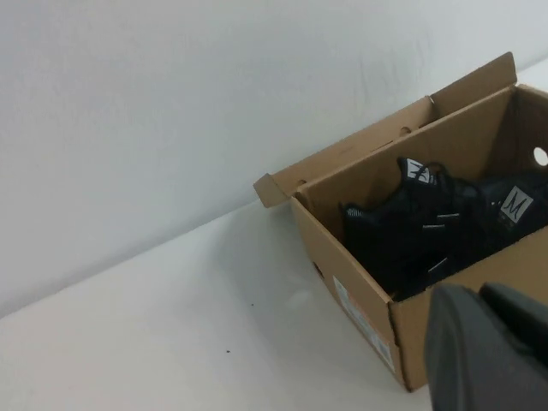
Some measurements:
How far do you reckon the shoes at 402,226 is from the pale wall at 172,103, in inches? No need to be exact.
Best guess: 14 in.
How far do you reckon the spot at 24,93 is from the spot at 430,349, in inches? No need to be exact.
Best guess: 27 in.
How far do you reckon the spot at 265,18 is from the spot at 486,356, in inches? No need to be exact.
Best guess: 28 in.
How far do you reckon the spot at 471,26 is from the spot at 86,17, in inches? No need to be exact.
Best guess: 23 in.
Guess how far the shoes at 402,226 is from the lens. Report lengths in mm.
The depth is 577 mm.
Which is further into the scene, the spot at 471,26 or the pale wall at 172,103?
The spot at 471,26 is further away.
